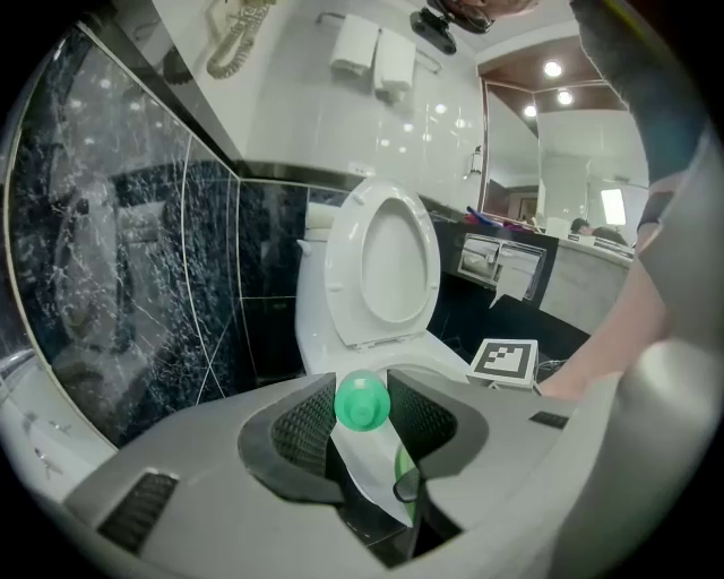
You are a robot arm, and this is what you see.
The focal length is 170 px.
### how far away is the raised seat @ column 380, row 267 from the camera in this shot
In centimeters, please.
45.9cm

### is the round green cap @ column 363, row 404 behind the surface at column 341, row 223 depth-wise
no

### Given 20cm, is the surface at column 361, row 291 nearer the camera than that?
no

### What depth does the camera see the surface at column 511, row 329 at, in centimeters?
79.7cm

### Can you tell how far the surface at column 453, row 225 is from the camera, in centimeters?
66.7cm

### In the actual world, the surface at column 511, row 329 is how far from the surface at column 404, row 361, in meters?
0.856m

